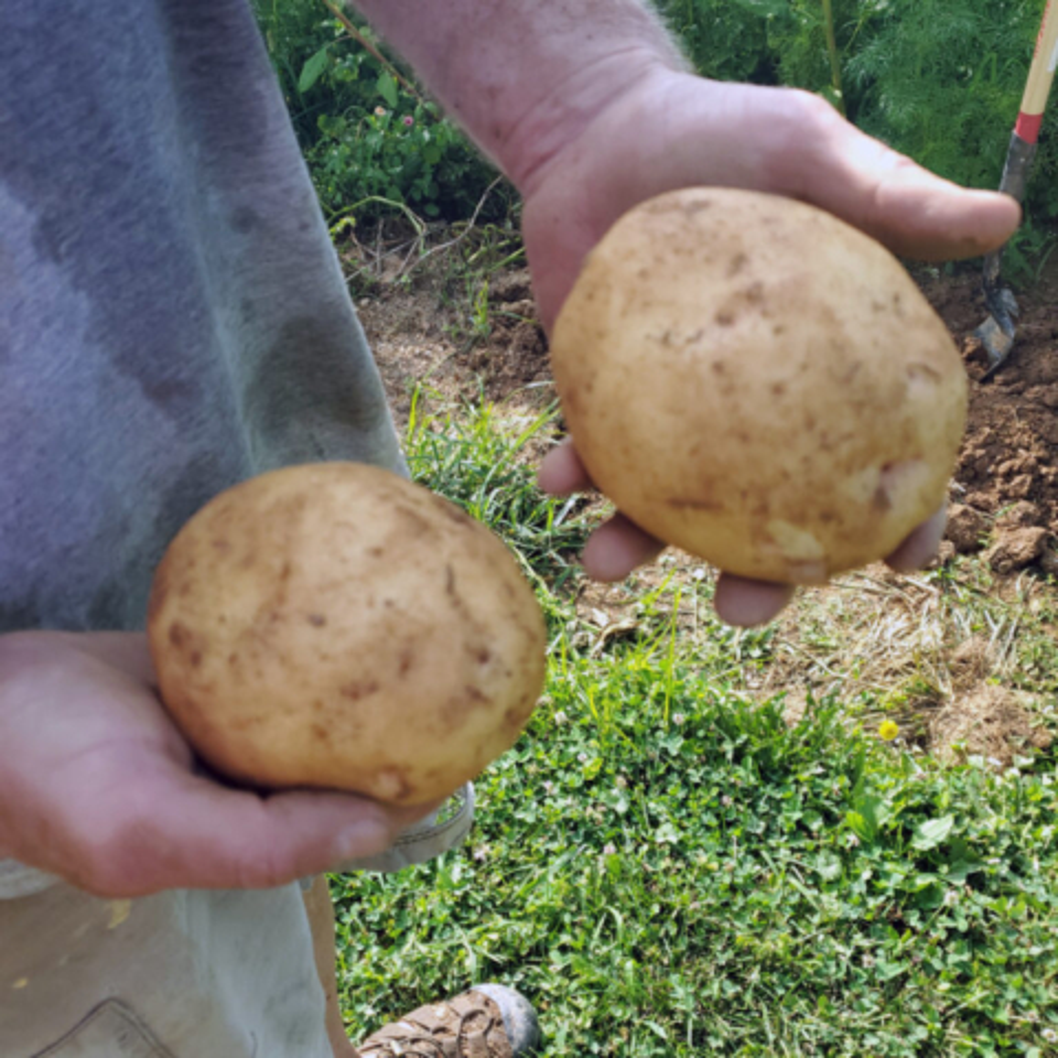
The z-distance from the camera to the metal shovel blade at (997, 327) is 170 centimetres.
